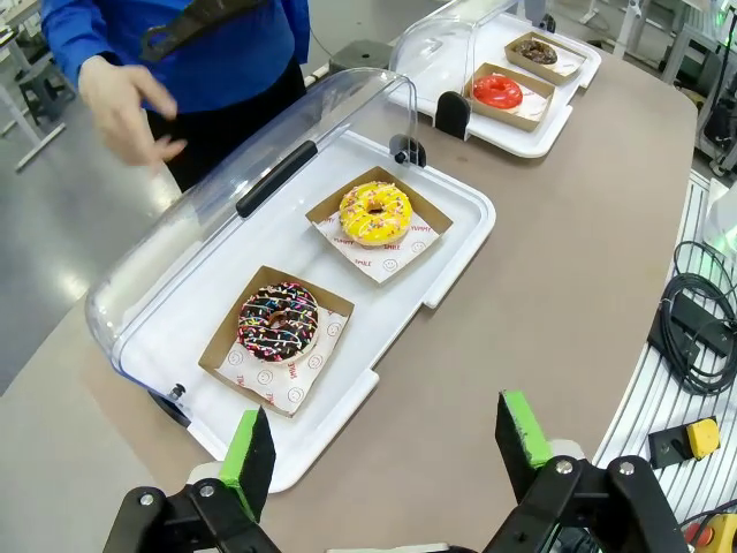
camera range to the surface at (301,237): 54.0 cm
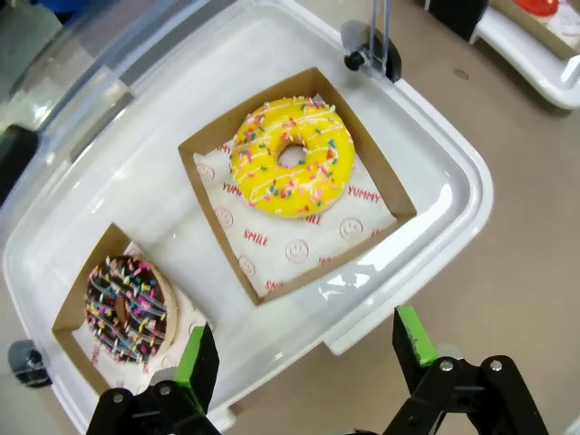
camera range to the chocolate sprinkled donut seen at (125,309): 23.3 cm
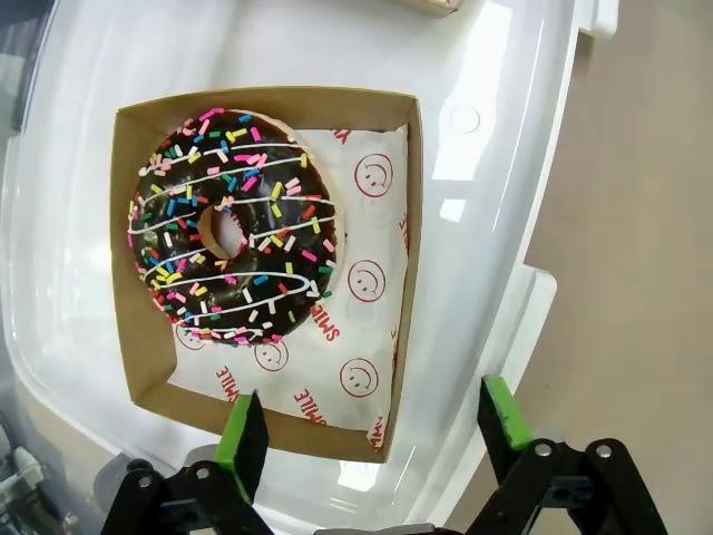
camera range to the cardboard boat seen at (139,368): 17.8 cm
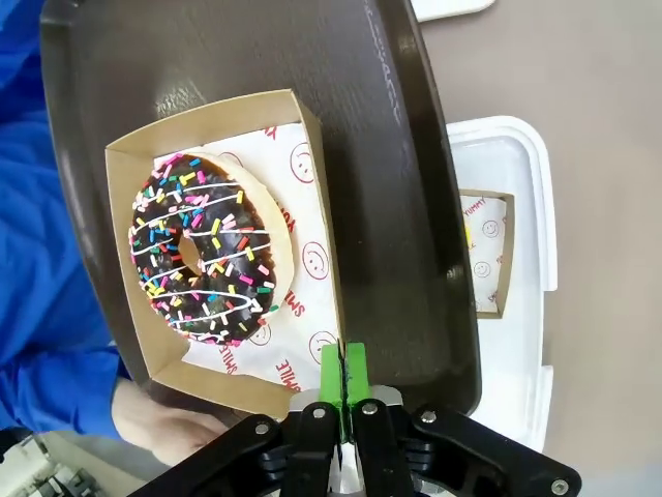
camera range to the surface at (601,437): 38.8 cm
